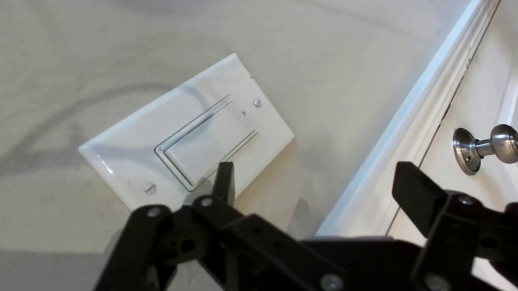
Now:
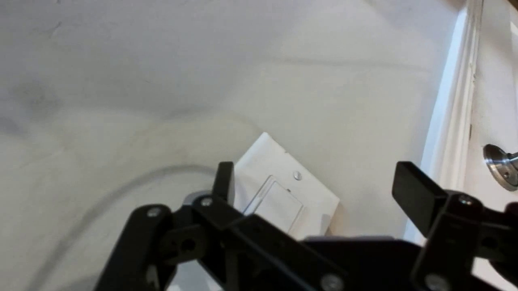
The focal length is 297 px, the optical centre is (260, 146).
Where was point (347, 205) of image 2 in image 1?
[300, 143]
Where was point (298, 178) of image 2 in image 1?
[257, 104]
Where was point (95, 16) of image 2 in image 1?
out of view
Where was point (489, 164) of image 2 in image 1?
[456, 146]
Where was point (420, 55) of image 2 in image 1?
[421, 25]
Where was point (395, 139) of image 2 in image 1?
[369, 97]
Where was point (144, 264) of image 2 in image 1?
on the gripper
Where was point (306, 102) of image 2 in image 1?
[286, 36]
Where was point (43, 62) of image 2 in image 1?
out of view
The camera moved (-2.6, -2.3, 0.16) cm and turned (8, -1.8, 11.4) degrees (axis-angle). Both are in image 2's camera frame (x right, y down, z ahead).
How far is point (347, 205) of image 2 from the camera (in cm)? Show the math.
In image 1: (300, 143)
Lens distortion: small
With the camera's turn undone = (300, 143) rotated by (-8, 1.8, -11.4) degrees = (313, 176)
Disparity in x = 313 - 347 = -34 px
Pixels from centre = 313 - 260 = 53 px
Depth = (focal length × move right - pixels from centre × move ahead) / disparity = (297 × (-2.6) - 53 × 0.16) / (-34) = (-772.2 - 8.48) / (-34) = -780.68 / (-34) = 23.0 cm
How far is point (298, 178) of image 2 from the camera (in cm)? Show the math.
In image 1: (257, 104)
Lens distortion: small
With the camera's turn undone = (257, 104) rotated by (-8, 1.8, -11.4) degrees = (262, 146)
Disparity in x = 262 - 298 = -36 px
Pixels from centre = 262 - 260 = 2 px
Depth = (focal length × move right - pixels from centre × move ahead) / disparity = (297 × (-2.6) - 2 × 0.16) / (-36) = (-772.2 - 0.32) / (-36) = -772.52 / (-36) = 21.5 cm
